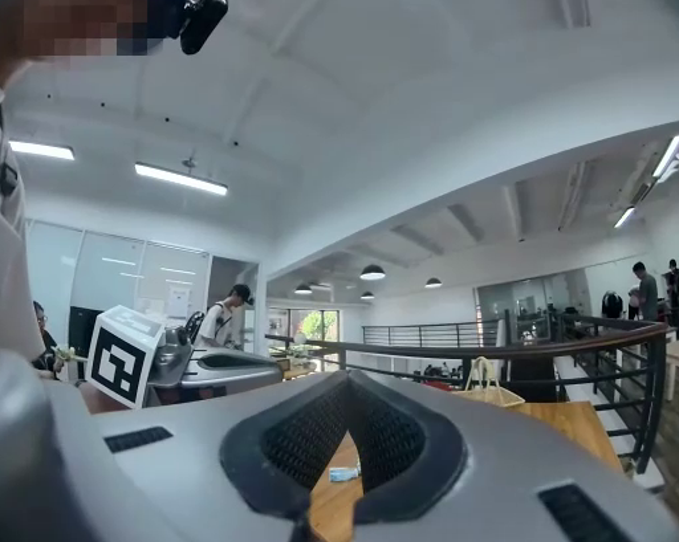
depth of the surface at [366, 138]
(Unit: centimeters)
225.9 centimeters.
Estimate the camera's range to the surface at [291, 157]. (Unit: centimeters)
289.8 centimeters.
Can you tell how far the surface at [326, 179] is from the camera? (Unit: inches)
109.9 inches.
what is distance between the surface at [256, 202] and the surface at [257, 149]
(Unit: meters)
1.230 meters.
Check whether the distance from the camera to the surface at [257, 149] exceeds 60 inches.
Yes.
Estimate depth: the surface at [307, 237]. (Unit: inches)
114.4 inches.
